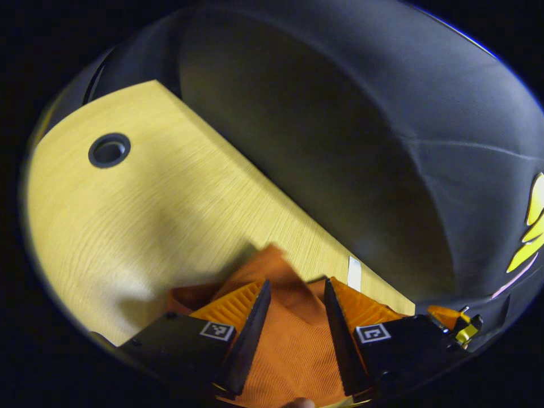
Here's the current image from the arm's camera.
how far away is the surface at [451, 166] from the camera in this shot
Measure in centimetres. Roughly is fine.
8
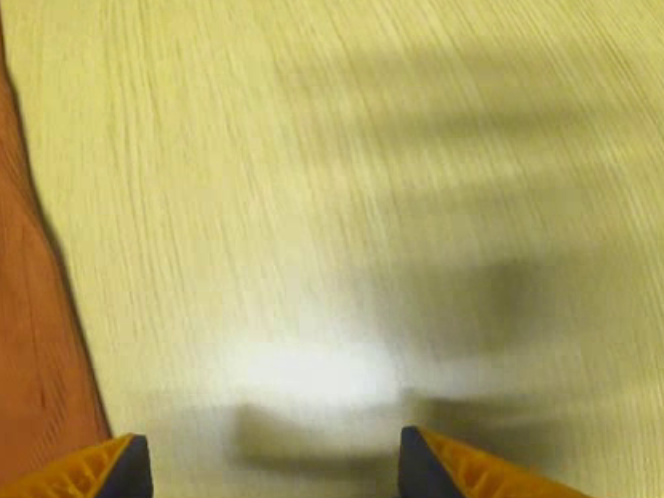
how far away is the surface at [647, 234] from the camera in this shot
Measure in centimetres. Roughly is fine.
19
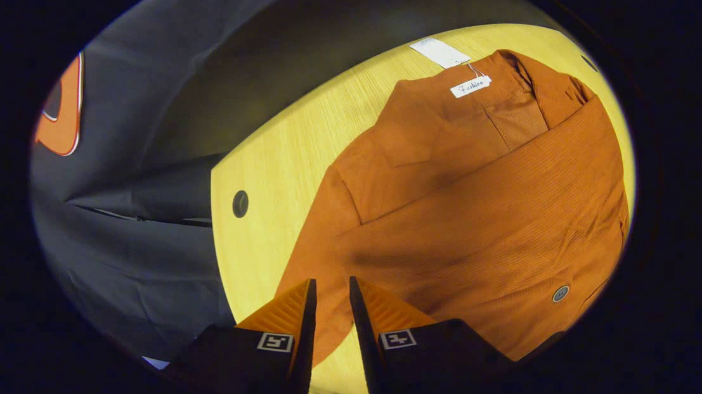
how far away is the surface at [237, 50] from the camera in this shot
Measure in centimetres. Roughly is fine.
14
